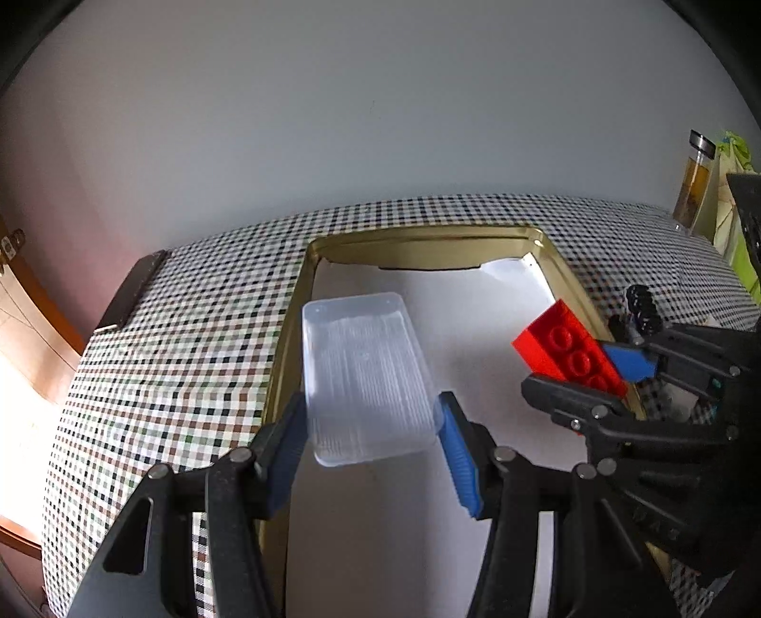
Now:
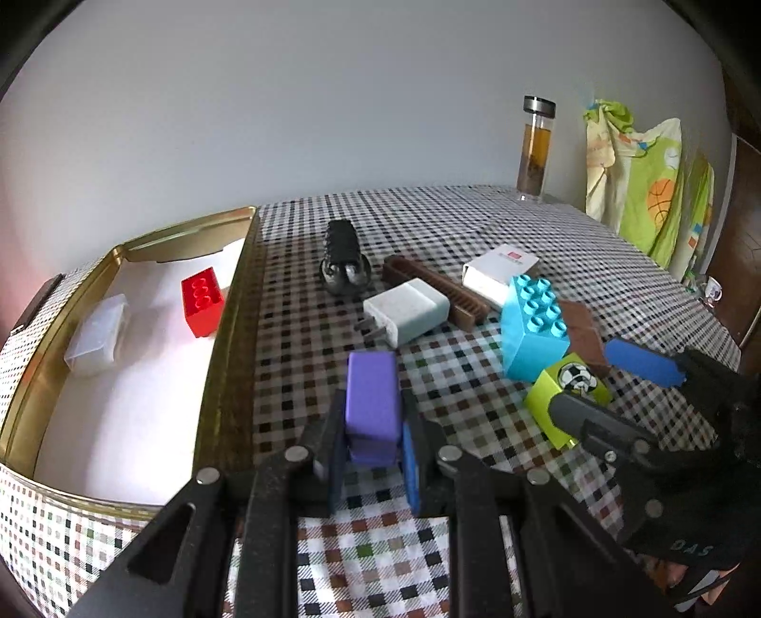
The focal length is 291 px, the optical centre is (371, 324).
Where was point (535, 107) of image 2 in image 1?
[701, 145]
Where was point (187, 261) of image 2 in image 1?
[428, 273]
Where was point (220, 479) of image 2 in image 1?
on the gripper
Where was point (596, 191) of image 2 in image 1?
[723, 225]
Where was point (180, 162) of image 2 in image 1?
[356, 124]
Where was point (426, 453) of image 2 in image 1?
on the gripper
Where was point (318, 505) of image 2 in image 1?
on the gripper
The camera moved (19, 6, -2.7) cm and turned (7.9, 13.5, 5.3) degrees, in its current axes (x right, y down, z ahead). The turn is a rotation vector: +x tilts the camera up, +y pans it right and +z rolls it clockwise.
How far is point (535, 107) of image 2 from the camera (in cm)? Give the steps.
Same point in image 1: (701, 145)
Lens distortion: too large to triangulate
Depth by eye: about 34.0 cm
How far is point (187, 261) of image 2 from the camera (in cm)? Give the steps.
Same point in image 1: (428, 273)
Lens distortion: too large to triangulate
Depth by eye: about 26.7 cm
